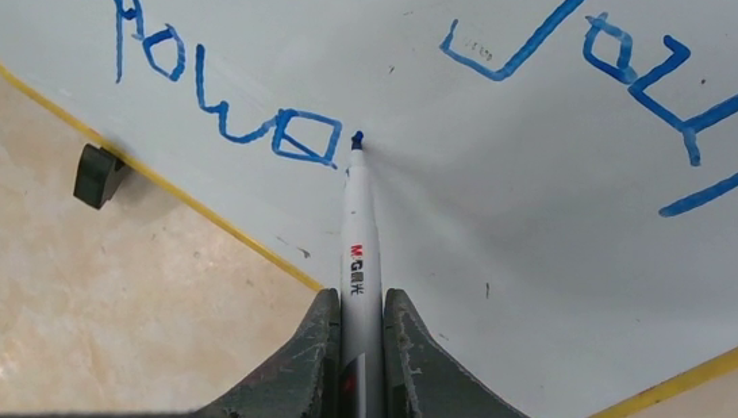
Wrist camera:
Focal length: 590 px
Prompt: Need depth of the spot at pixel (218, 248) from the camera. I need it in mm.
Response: 279 mm

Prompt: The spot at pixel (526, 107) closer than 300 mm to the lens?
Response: Yep

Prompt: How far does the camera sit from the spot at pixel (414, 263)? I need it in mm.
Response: 206 mm

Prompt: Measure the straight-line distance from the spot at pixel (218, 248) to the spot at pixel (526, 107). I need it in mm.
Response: 179 mm

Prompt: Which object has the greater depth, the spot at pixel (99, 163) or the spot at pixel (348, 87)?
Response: The spot at pixel (99, 163)

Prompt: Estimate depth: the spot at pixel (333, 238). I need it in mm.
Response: 221 mm

